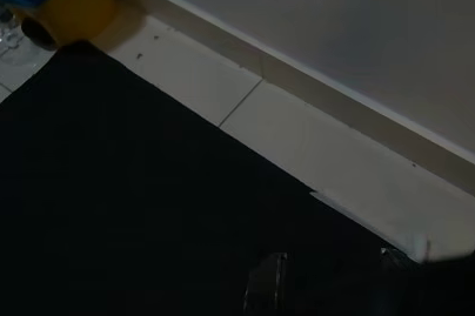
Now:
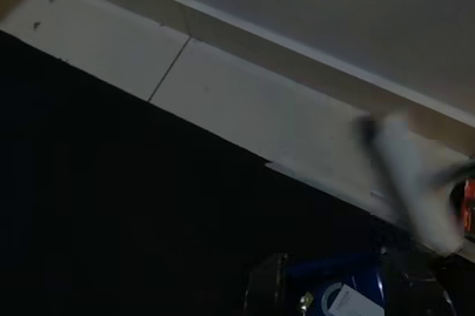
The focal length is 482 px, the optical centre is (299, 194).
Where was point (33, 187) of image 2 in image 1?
[110, 184]
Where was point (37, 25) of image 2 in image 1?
[139, 55]
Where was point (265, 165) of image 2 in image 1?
[310, 193]
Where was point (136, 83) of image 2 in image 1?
[211, 111]
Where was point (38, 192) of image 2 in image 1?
[113, 188]
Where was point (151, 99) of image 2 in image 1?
[221, 125]
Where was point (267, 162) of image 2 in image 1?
[312, 191]
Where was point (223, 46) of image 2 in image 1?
[290, 89]
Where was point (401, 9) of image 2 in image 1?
[442, 65]
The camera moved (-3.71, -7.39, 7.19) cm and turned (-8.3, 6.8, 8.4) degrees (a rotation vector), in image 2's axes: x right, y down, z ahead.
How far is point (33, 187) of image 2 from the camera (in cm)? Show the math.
Match in image 1: (110, 184)
Lens distortion: small
Corrected for the turn = (110, 184) rotated by (8.3, -6.8, -8.4) degrees = (34, 145)
Shift in y = 145 − 187 = -42 px
Pixels from centre = 145 − 194 = -49 px
Depth = (focal length × move down − pixels from centre × move ahead) / shift = (482 × (-7.39) − (-49) × 7.19) / (-42) = (-3561.98 − (-352.31)) / (-42) = -3209.67 / (-42) = 76.4 cm
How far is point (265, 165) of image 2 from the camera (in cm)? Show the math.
Match in image 1: (310, 193)
Lens distortion: small
Corrected for the turn = (310, 193) rotated by (8.3, -6.8, -8.4) degrees = (247, 125)
Shift in y = 125 − 165 = -40 px
Pixels from centre = 125 − 194 = -69 px
Depth = (focal length × move down − pixels from centre × move ahead) / shift = (482 × (-7.39) − (-69) × 7.19) / (-40) = (-3561.98 − (-496.11)) / (-40) = -3065.87 / (-40) = 76.6 cm
